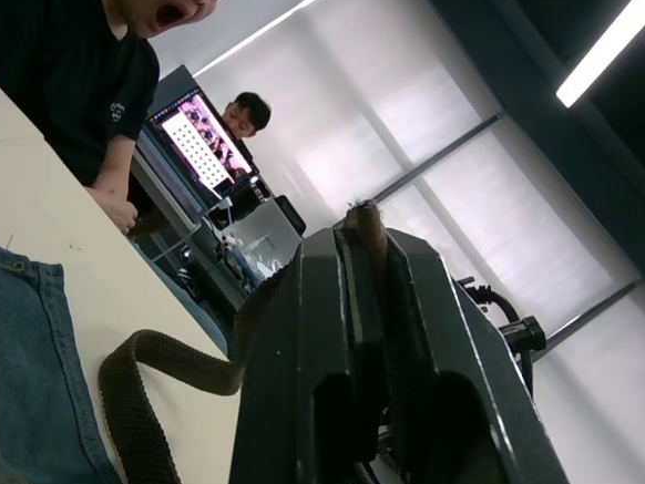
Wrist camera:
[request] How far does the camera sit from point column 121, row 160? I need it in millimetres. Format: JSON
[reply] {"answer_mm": 970}
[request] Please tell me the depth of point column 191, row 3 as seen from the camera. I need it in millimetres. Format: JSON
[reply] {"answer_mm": 905}
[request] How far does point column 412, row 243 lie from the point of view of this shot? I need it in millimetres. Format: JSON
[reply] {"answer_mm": 80}
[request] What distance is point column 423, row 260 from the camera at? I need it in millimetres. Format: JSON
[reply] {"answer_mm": 74}
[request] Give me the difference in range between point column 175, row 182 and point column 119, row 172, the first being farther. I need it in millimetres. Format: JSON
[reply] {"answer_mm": 351}
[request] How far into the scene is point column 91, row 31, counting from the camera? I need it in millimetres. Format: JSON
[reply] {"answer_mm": 883}
